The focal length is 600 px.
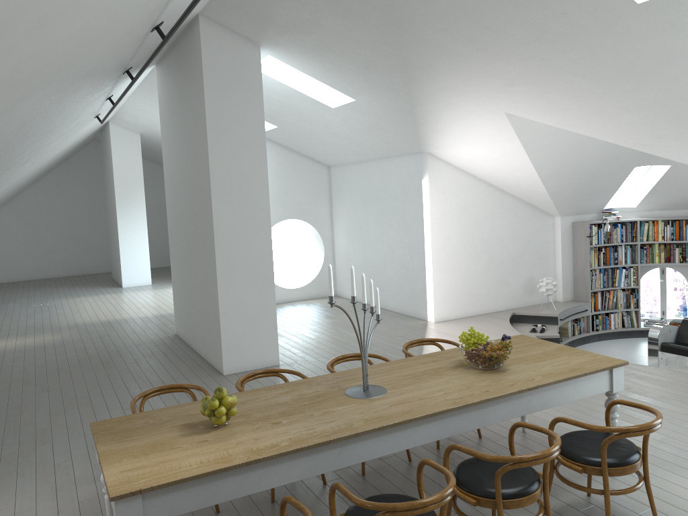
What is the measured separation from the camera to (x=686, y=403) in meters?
5.38

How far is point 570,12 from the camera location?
4492 mm

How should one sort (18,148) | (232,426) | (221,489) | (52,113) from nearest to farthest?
(221,489), (232,426), (52,113), (18,148)

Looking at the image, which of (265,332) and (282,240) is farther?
(282,240)

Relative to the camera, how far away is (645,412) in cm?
523

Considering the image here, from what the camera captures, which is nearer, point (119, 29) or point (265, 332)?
point (119, 29)

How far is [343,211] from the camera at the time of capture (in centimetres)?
1157

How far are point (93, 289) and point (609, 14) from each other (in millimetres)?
13589

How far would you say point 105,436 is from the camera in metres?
3.24

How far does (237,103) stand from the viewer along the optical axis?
22.7ft

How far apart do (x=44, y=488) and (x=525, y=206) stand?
8.00 meters

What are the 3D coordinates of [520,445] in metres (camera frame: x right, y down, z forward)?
(1.39, 1.62, 4.70)

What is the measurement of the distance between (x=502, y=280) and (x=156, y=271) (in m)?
11.9

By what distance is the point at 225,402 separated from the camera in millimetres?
3254

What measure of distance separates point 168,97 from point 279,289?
4.49 m

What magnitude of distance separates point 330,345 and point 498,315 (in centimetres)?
296

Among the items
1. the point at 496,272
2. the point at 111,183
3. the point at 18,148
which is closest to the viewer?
the point at 18,148

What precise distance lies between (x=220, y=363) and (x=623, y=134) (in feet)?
16.9

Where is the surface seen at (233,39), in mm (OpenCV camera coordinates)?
(-1275, -2309, 6870)

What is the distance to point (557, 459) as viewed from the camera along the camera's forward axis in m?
3.48

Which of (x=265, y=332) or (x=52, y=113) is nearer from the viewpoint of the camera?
(x=52, y=113)

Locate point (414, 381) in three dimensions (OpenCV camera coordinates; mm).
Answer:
(458, 926, 3888)

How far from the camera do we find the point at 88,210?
1823 cm
